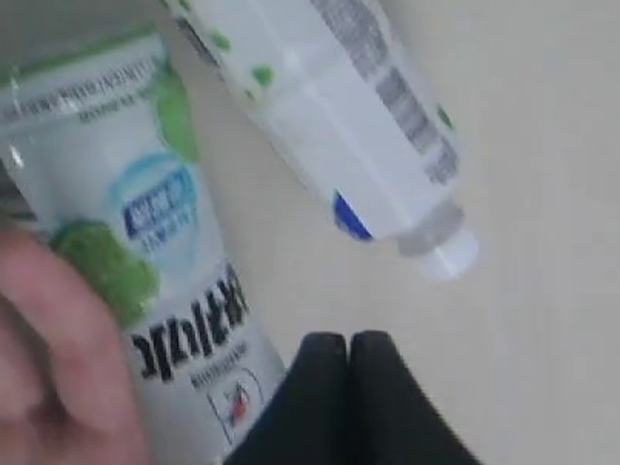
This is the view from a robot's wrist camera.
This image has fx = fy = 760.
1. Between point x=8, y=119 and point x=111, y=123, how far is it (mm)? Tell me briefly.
Straight-line distance, point x=111, y=123 to point x=8, y=119: 28 mm.
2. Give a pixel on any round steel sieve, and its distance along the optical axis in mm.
I don't see any round steel sieve in this image.
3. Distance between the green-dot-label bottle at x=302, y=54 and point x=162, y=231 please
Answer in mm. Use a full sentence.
Going straight from the green-dot-label bottle at x=302, y=54 to point x=162, y=231 covers 73 mm.
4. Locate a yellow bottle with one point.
The camera can't see the yellow bottle from here.
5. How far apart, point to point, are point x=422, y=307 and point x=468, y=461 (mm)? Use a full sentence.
The straight-line distance between point x=422, y=307 and point x=468, y=461 is 276 mm.
